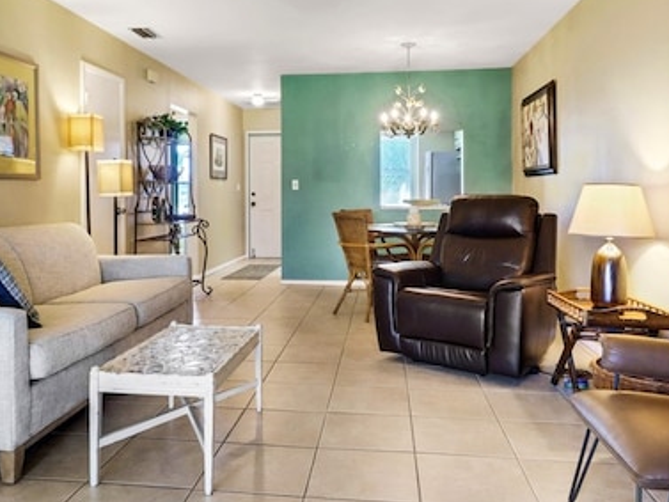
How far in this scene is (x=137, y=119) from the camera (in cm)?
579

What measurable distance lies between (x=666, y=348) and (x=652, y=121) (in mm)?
1701

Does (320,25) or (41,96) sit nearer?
(41,96)

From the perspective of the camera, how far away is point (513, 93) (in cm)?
717

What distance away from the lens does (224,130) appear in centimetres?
899

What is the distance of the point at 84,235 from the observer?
4.19m

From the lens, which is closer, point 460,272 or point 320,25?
point 460,272

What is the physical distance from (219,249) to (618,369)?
6.78 metres

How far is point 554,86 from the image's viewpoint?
18.1 ft

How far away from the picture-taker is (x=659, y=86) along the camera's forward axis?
138 inches

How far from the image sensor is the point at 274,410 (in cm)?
313

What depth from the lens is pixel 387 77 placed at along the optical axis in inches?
286

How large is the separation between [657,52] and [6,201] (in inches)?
145

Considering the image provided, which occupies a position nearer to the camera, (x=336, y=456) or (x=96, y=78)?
(x=336, y=456)

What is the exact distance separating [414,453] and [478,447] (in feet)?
0.92

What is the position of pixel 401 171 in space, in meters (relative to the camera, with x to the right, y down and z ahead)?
(0.72, -0.89, 7.37)

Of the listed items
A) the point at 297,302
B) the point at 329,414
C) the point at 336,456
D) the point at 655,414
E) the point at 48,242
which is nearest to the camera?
the point at 655,414

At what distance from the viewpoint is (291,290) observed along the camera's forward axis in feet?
23.0

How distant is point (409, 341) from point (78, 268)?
6.79ft

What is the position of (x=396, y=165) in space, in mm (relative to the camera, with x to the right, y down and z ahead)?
(664, -949, 7358)

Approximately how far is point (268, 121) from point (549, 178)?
5.26m

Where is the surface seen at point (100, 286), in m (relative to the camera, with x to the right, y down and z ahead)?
(-1.46, 0.22, 3.90)

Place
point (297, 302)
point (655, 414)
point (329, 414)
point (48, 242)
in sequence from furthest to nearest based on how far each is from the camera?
1. point (297, 302)
2. point (48, 242)
3. point (329, 414)
4. point (655, 414)
